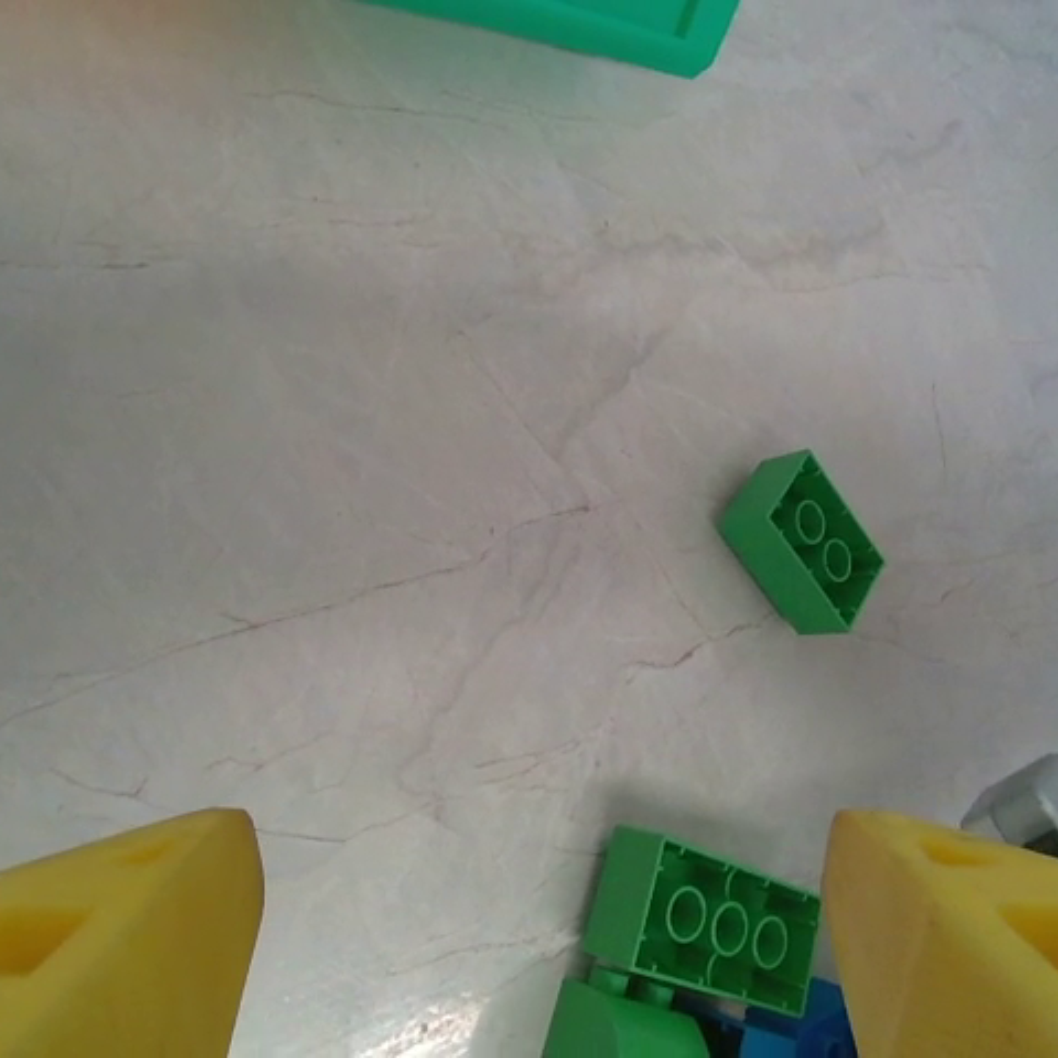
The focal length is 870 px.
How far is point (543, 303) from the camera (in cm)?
24.2
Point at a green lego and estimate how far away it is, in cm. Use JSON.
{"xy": [609, 1015], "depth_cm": 19.8}
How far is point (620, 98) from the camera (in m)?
0.271
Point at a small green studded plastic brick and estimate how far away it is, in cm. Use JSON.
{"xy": [792, 530], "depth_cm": 25.7}
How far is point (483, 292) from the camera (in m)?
0.231
